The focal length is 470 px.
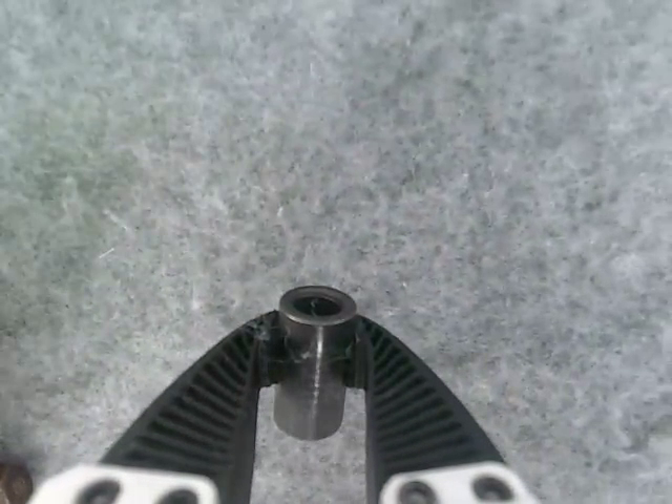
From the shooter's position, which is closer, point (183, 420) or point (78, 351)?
point (183, 420)

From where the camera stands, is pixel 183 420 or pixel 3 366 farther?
pixel 3 366

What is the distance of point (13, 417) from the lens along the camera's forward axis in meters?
0.151

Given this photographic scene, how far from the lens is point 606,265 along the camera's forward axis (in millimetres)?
137

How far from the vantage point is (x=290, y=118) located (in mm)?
132

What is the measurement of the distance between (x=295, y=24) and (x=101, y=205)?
2.99 inches

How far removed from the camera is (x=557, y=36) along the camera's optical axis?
0.128m

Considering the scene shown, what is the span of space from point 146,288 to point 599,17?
148 mm

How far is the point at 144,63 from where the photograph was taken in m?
0.132

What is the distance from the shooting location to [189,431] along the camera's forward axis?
0.086m

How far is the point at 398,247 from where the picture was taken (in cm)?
13.7

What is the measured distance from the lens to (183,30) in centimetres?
13.1

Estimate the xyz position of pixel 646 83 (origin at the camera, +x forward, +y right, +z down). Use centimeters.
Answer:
(12.9, 8.2, -4.6)

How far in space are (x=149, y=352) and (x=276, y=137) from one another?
3.00 inches

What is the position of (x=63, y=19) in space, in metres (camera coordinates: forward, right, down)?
(0.132, -0.079, -0.065)

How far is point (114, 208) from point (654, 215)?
0.155 meters

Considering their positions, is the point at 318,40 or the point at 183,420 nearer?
the point at 183,420

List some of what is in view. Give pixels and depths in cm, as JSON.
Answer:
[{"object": "dark sleeve", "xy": [312, 383], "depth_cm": 11.3}]
